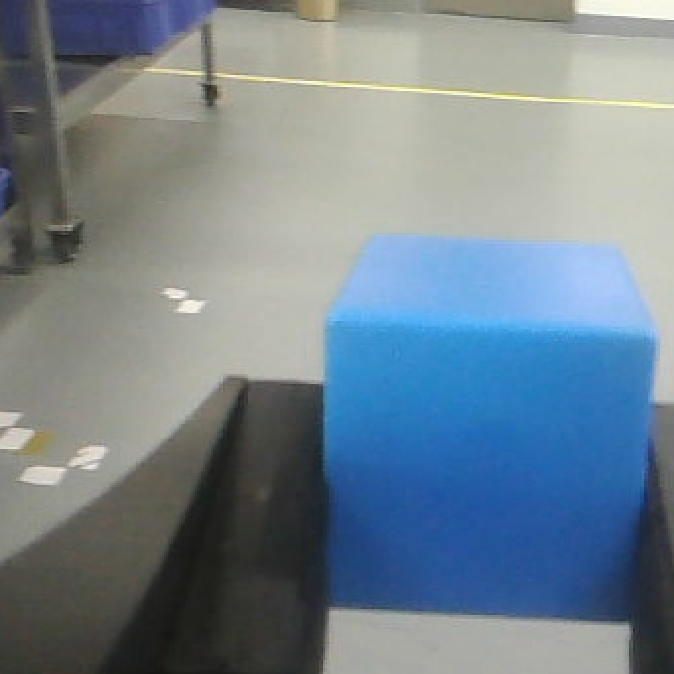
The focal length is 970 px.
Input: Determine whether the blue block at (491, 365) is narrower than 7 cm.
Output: Yes
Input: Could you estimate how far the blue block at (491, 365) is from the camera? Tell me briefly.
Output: The depth of the blue block at (491, 365) is 9.6 cm.
